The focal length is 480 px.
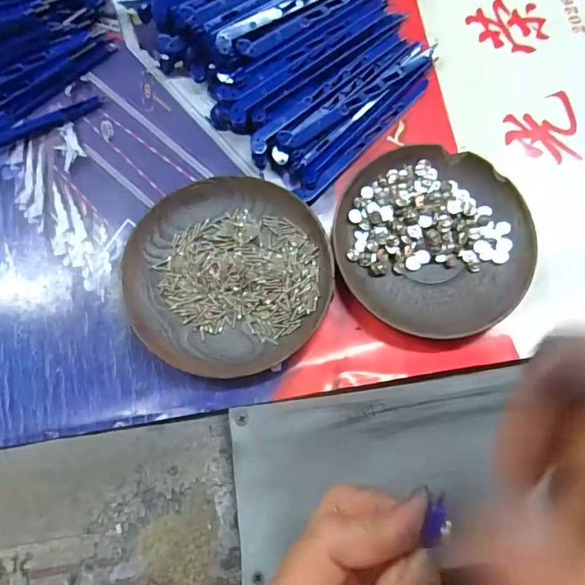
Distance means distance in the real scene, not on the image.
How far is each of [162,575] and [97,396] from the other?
0.329 feet

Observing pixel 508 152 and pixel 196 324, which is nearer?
pixel 196 324

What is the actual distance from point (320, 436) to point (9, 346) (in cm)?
18.5

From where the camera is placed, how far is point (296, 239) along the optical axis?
0.282 metres

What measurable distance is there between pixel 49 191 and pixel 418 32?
0.266 m

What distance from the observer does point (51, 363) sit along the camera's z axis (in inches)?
10.64

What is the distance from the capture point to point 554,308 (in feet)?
0.894

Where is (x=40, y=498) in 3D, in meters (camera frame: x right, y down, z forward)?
(-0.135, 0.110, 0.255)

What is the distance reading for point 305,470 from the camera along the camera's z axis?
10.02 inches

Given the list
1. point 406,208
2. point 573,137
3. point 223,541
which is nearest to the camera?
point 223,541

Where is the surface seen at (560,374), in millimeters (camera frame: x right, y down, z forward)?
(87, 27, 156)

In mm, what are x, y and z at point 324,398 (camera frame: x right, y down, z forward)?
(18, 58, 262)

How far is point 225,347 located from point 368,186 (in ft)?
0.419

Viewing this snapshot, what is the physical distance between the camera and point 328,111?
298 mm

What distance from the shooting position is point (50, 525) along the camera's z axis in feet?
0.822

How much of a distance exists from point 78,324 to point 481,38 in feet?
1.060

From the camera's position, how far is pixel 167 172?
0.302m

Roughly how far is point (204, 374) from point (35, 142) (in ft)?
0.619

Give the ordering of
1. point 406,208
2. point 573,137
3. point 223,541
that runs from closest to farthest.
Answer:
point 223,541
point 406,208
point 573,137

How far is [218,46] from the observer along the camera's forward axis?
11.30 inches

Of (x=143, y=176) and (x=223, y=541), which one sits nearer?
(x=223, y=541)

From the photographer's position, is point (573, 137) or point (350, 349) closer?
point (350, 349)

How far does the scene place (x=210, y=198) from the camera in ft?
0.948
